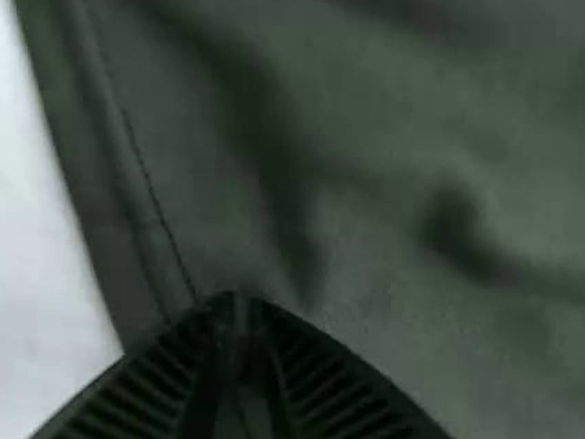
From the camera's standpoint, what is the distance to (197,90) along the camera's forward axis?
0.409 feet

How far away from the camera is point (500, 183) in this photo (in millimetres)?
125

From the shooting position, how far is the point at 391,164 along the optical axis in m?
0.126

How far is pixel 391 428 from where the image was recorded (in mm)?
89

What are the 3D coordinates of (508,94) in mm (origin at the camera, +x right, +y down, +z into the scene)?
(43, -25, 124)

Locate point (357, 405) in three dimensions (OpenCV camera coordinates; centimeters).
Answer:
(1.0, 2.8, 9.4)

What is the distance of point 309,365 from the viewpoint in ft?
0.343

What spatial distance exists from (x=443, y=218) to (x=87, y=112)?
0.246ft

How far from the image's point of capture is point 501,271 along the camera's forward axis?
0.128m

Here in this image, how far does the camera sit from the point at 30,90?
126mm

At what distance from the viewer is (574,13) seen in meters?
0.121

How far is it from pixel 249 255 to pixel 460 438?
2.34 inches

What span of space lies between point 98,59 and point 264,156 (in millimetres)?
38

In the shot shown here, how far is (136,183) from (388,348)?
62mm

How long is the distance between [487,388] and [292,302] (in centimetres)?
4.5

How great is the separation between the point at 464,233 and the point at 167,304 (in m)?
0.063

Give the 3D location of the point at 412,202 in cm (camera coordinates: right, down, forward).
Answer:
(2.4, -0.3, 12.7)

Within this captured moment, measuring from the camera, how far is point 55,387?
0.461 feet
